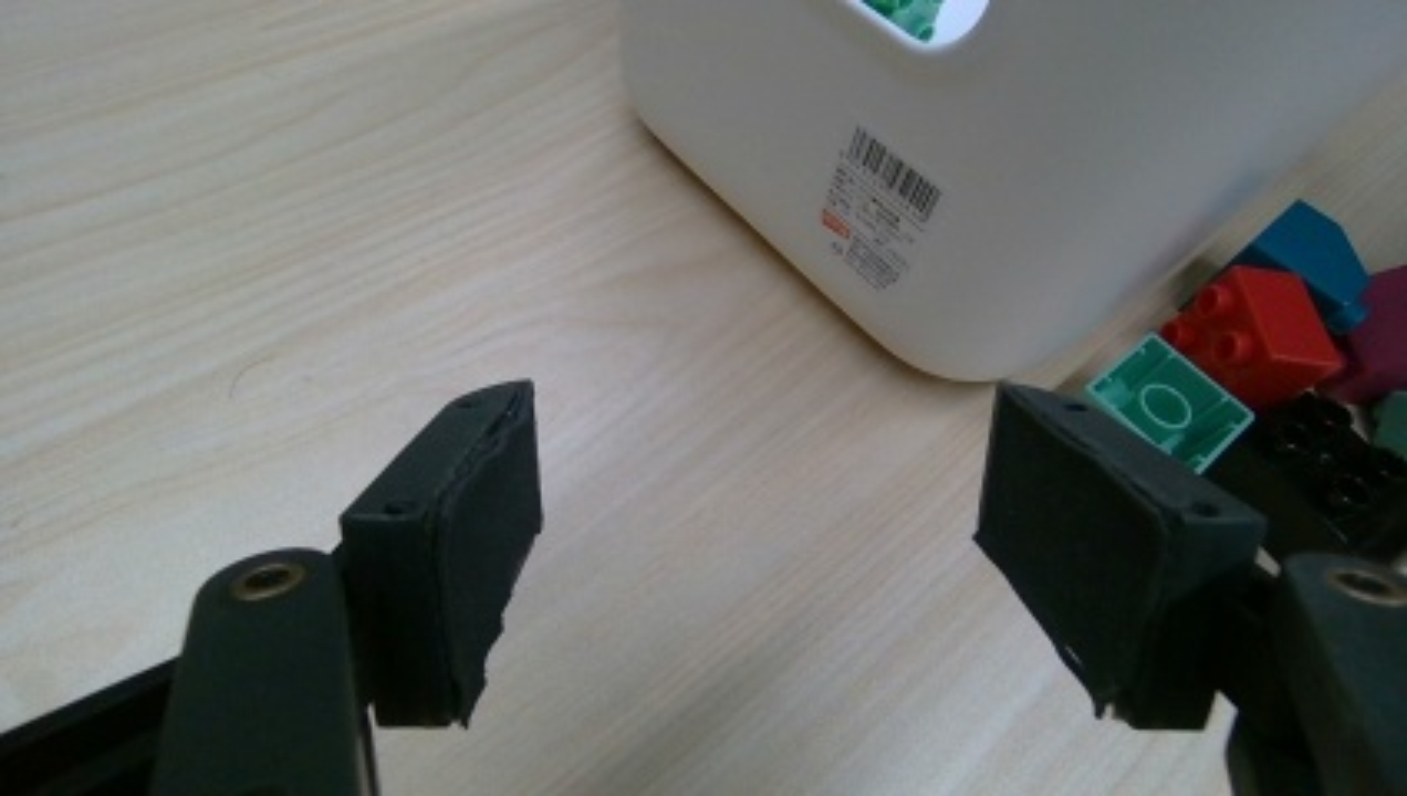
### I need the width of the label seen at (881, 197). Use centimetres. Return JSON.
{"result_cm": 3}

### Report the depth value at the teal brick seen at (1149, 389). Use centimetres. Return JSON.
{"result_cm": 18}

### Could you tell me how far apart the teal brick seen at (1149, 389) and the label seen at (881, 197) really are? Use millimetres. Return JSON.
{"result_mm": 87}

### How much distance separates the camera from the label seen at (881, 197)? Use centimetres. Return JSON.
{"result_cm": 16}

